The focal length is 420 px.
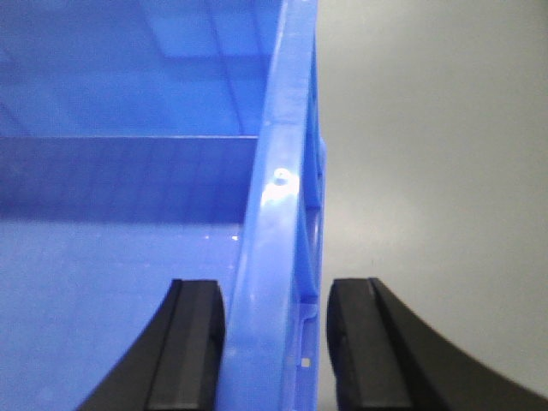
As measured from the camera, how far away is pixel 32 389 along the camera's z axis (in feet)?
0.927

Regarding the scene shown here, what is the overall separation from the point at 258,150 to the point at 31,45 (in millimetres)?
226

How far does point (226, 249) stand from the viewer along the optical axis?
0.317 metres

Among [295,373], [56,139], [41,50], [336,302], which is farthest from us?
[56,139]

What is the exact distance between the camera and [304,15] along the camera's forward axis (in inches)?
6.68

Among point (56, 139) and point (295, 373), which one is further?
point (56, 139)

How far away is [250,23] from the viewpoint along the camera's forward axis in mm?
249

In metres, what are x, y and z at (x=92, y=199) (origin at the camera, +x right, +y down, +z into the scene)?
(-0.145, 0.006, 0.344)

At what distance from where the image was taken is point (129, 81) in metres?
0.283

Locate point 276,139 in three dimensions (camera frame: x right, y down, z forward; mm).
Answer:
(1, -15, 122)

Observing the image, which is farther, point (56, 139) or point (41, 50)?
point (56, 139)

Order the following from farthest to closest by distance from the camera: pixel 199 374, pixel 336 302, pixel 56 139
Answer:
1. pixel 56 139
2. pixel 336 302
3. pixel 199 374

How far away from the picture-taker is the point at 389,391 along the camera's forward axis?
7.9 cm

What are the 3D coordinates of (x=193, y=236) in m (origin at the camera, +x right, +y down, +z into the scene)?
(-0.057, 0.033, 0.307)

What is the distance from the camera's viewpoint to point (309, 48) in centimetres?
15.0

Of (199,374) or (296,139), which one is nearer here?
(199,374)

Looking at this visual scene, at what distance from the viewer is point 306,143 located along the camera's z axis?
0.148 meters

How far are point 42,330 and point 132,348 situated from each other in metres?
0.255

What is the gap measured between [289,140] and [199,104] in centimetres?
20.1

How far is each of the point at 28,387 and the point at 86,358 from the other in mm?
49

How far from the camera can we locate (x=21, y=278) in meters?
0.302

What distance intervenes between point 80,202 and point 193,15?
177mm

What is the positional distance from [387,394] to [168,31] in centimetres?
24.2
